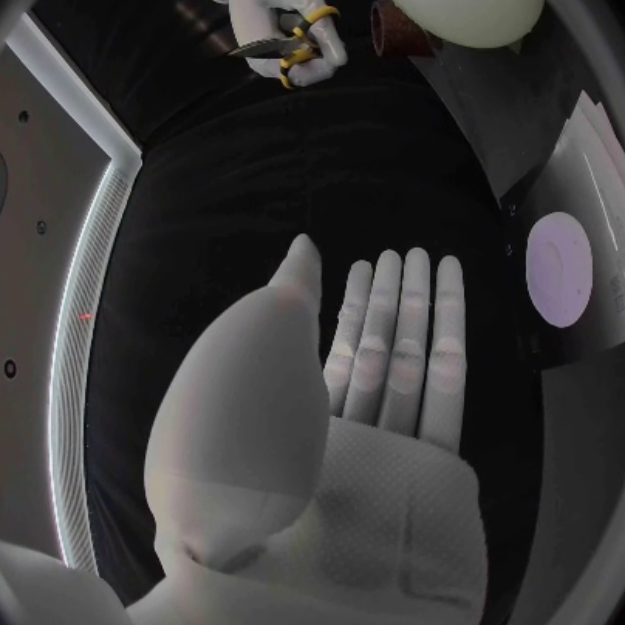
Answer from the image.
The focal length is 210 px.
[request] Checking: how far is the surface at (342, 85) from my camera right now?
[reply] Its depth is about 29.6 in.
[request] Is the surface at (166, 174) or is the surface at (382, 95) the farther one from the camera?
[reply] That's the surface at (166, 174).
[request] depth check: the surface at (376, 138) vs the surface at (220, 163), which is farther
[reply] The surface at (220, 163) is farther.
[request] distance from camera to the surface at (412, 109)?
[reply] Roughly 25.7 in from the viewpoint.
[request] How far would I have to move to get from the surface at (342, 85) to the surface at (220, 163) in a straight line?
[reply] Looks like 24.7 in.
[request] Say whether the surface at (164, 126) is located less than 30 in from the camera that shot this. Return a boolean.
[reply] False
